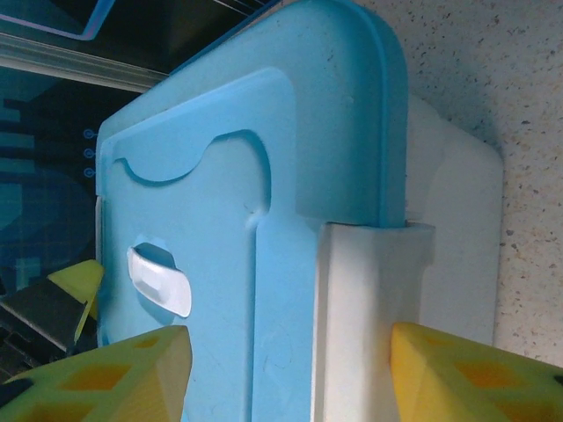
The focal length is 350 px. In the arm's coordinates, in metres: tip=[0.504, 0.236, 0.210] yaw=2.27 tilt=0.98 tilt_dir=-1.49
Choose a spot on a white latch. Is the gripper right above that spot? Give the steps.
White latch: pixel (360, 308)
Spot straight below the gripper: (326, 332)
Error right in the image ~ 0.013 m
Error up in the image ~ 0.009 m
Image right, in the arm's axes = (cos(yaw), sin(yaw)) = (cos(2.27), sin(2.27)) = (-0.644, 0.765)
Image up, in the arm's axes = (-sin(yaw), cos(yaw)) = (-0.765, -0.644)
Move = error right * image right + error up * image up = 0.013 * (-0.644, 0.765) + 0.009 * (-0.765, -0.644) = (-0.015, 0.004) m
Target = tip + move = (0.504, 0.236) + (-0.015, 0.004) = (0.489, 0.240) m
Length of the move = sqrt((-0.015)**2 + 0.004**2) = 0.016 m
Lined up (within 0.02 m)? 0.016 < 0.02, so yes
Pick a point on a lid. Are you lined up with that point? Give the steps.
Lid: pixel (220, 193)
Spot straight below the gripper: (326, 332)
Error right in the image ~ -0.064 m
Error up in the image ~ 0.047 m
Image right, in the arm's axes = (cos(yaw), sin(yaw)) = (cos(2.27), sin(2.27)) = (-0.644, 0.765)
Image up, in the arm's axes = (-sin(yaw), cos(yaw)) = (-0.765, -0.644)
Move = error right * image right + error up * image up = -0.064 * (-0.644, 0.765) + 0.047 * (-0.765, -0.644) = (0.005, -0.079) m
Target = tip + move = (0.504, 0.236) + (0.005, -0.079) = (0.509, 0.157) m
Length of the move = sqrt(0.005**2 + (-0.079)**2) = 0.079 m
Lined up (within 0.02 m)? 0.079 >= 0.02, so no
